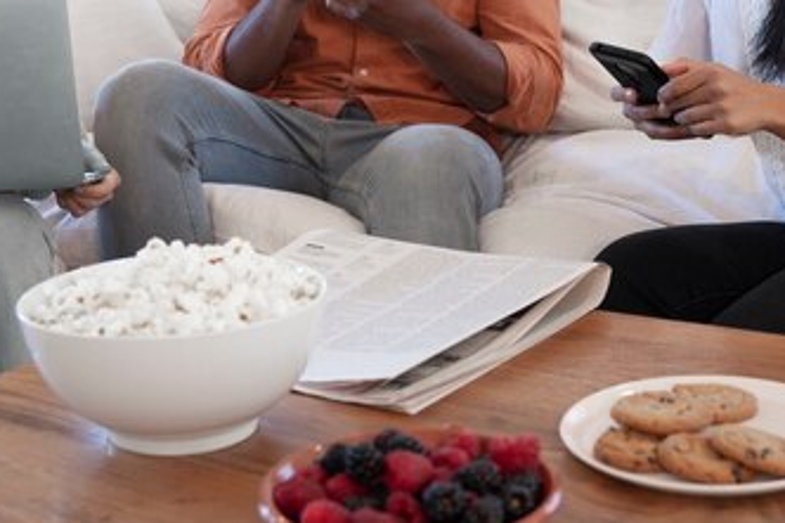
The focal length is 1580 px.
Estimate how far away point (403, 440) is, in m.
0.92
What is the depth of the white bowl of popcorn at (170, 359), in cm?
102.1
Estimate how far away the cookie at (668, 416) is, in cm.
102.1
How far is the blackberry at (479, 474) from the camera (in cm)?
86.2
